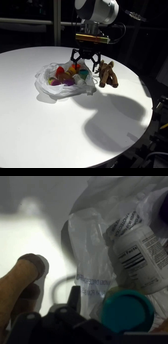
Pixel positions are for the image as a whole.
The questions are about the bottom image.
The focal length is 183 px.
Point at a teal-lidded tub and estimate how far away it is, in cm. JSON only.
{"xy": [127, 310], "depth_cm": 17.6}
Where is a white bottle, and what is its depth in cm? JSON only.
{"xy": [147, 261], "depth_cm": 18.1}
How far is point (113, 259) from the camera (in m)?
0.21
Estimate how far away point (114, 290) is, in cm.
18.6
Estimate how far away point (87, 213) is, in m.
0.20
